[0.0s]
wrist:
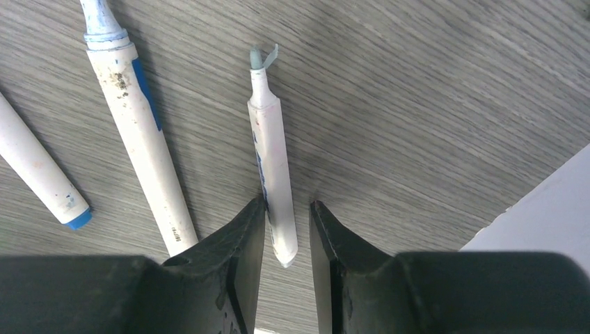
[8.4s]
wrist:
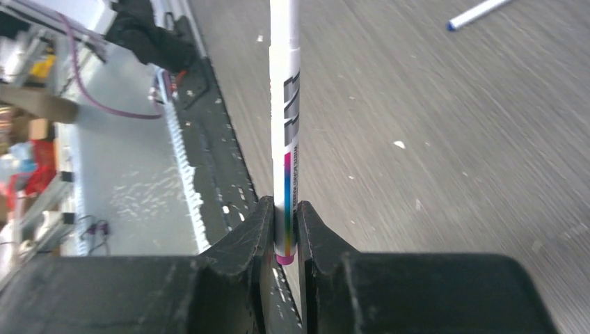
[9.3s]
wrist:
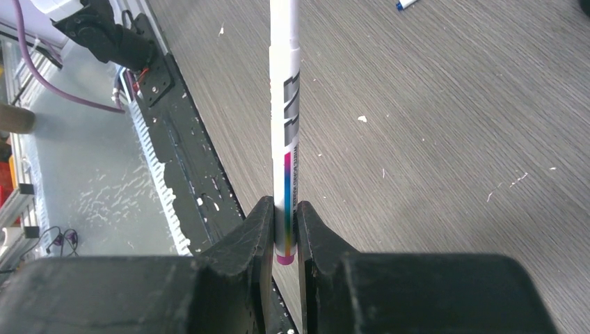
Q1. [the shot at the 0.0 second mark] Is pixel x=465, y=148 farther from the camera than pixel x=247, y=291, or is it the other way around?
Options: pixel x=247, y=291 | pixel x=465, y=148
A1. pixel x=465, y=148

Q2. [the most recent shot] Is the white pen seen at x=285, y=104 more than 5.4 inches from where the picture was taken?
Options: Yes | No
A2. No

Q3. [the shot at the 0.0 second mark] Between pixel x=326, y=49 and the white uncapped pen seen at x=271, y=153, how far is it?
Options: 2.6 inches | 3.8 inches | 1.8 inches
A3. 1.8 inches

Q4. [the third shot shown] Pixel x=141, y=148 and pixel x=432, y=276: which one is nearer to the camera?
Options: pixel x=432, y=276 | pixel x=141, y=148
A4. pixel x=432, y=276

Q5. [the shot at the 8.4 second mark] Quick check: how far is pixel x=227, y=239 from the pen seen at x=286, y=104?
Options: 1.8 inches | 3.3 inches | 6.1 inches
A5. 1.8 inches

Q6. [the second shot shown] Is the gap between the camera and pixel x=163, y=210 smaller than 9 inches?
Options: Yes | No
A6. No

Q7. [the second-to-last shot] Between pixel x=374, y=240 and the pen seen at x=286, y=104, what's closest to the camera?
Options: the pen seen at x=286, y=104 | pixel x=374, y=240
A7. the pen seen at x=286, y=104

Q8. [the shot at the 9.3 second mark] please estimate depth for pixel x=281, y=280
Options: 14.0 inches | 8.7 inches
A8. 14.0 inches

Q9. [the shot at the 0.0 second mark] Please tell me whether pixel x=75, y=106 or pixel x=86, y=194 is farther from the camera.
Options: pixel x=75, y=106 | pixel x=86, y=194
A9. pixel x=86, y=194

